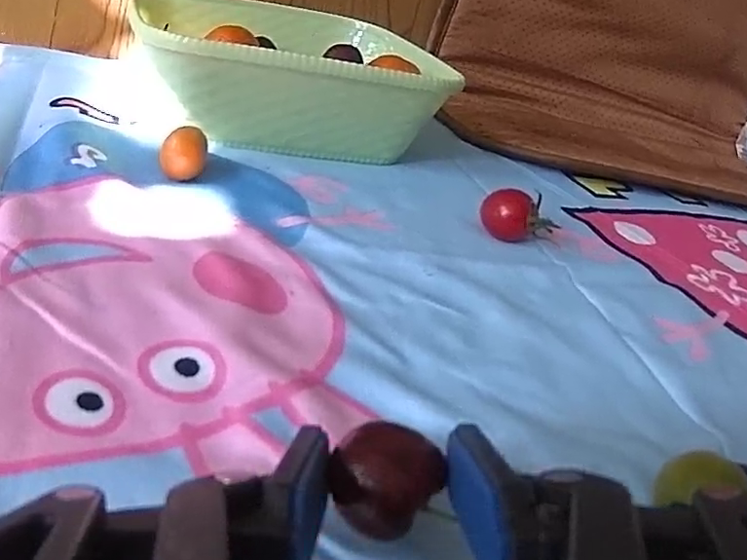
**Taking the green bowl at pixel 284,93 as the reference, is the brown cushion at pixel 616,64 closer or farther from the camera's point of view?**
Farther.

**Should the brown cushion at pixel 616,64 go down or up in the frame in order to reach the red tomato at pixel 508,215?**
Down.

**Is the cartoon-print blue cloth at pixel 479,308 a place that the dark red cherry reaches by moving closer to the camera or farther from the camera?**
Farther.

**Is the orange fruit at pixel 182,154 down or up from the dark red cherry as it appears in the image?**
Up.

**Quick one: in the image, is the red tomato at pixel 508,215 down or up from the cartoon-print blue cloth at pixel 479,308?**
Up.

